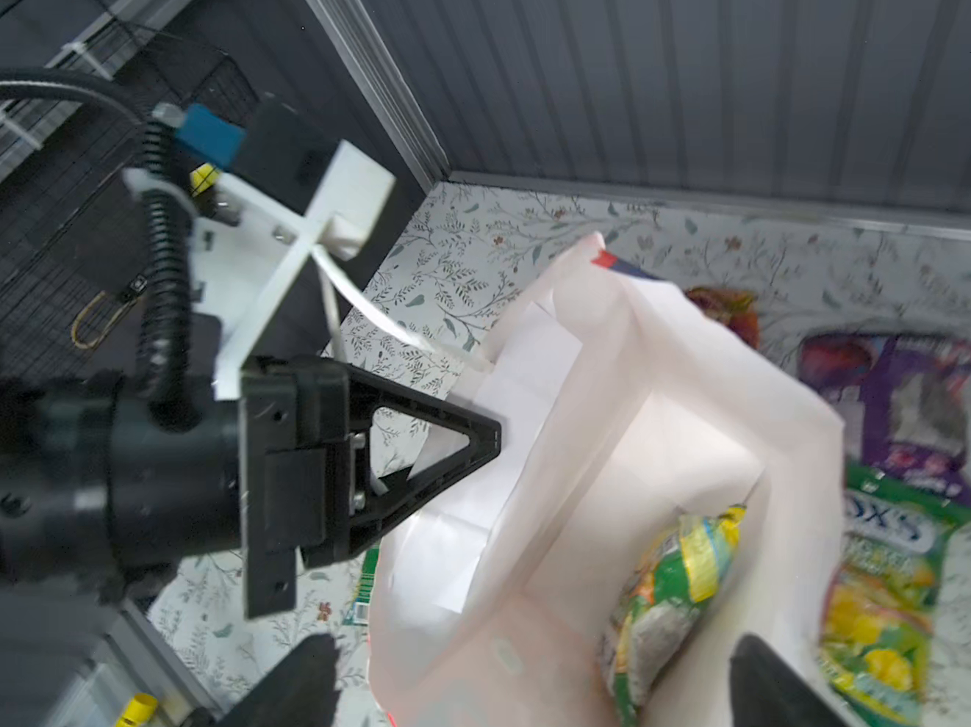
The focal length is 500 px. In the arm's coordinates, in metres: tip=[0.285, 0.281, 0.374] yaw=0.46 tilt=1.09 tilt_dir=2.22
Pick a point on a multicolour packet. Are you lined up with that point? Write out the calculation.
Multicolour packet: at (899, 523)
Spot straight below the gripper: (693, 710)
Offset right in the image ≈ 0.167 m
Offset up in the image ≈ 0.103 m
Image right, in the arm's axes = (cos(yaw), sin(yaw)) = (cos(0.46), sin(0.46)) = (0.896, 0.444)
Image up, in the arm's axes = (-sin(yaw), cos(yaw)) = (-0.444, 0.896)
Move = offset right × image right + offset up × image up = 0.167 × (0.896, 0.444) + 0.103 × (-0.444, 0.896) = (0.104, 0.166) m
New position = tip + move = (0.285, 0.281) + (0.104, 0.166) = (0.389, 0.447) m
Distance to move = √(0.104² + 0.166²) = 0.196 m
Lined up (within 0.02 m)? 0.196 ≥ 0.02, so no
